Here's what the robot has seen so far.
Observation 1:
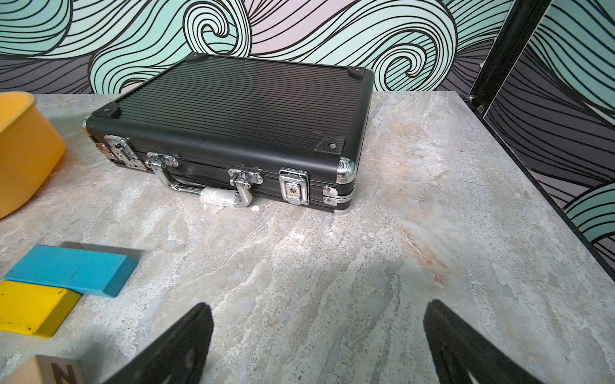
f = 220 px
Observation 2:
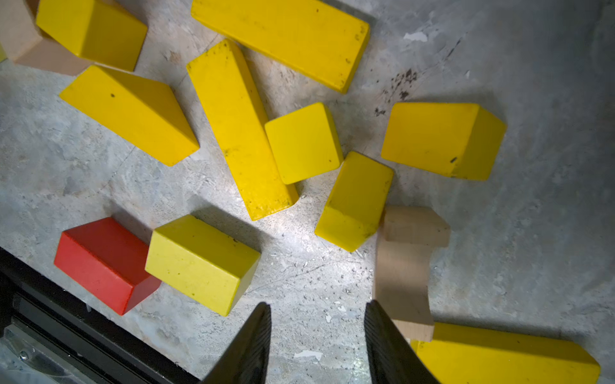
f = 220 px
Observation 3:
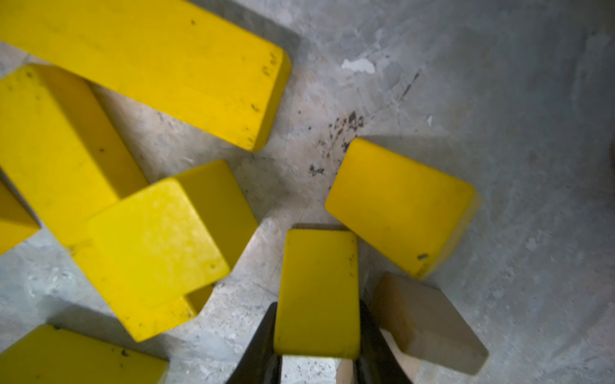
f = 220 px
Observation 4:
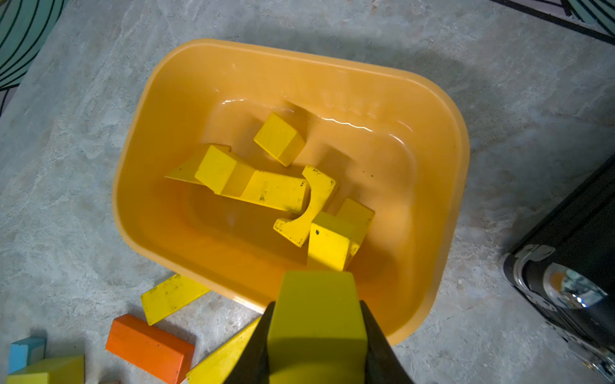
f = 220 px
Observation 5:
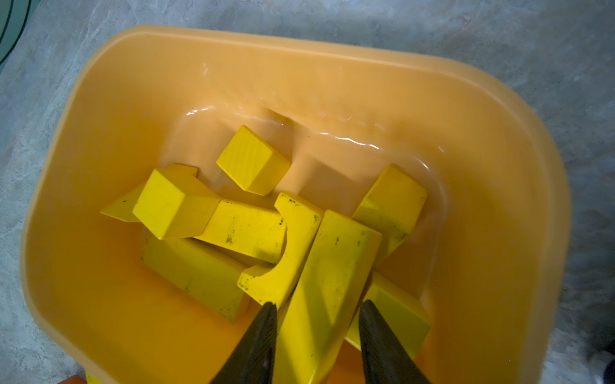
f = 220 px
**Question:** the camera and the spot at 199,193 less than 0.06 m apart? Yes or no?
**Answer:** No.

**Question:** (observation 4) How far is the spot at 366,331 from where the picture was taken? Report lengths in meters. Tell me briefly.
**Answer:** I'd estimate 0.074 m.

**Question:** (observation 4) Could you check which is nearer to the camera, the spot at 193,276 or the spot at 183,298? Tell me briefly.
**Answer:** The spot at 193,276 is the nearer one.

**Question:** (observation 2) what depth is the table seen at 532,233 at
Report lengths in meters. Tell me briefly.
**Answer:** Close to 0.120 m.

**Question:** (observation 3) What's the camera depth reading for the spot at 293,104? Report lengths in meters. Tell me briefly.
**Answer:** Roughly 0.077 m.

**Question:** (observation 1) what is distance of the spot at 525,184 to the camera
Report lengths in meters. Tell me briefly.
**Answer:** Estimated at 0.259 m.

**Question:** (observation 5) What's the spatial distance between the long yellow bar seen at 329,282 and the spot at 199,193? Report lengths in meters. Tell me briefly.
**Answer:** It's about 0.095 m.

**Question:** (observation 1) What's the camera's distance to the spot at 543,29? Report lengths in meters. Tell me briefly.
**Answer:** 0.318 m.

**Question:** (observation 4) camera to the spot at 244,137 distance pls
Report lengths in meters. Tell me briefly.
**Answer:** The camera is 0.220 m from the spot at 244,137.

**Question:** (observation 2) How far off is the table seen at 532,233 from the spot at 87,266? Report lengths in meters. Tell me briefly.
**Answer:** Looks like 0.269 m.

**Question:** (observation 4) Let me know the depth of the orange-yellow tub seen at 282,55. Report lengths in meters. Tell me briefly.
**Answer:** Close to 0.162 m.

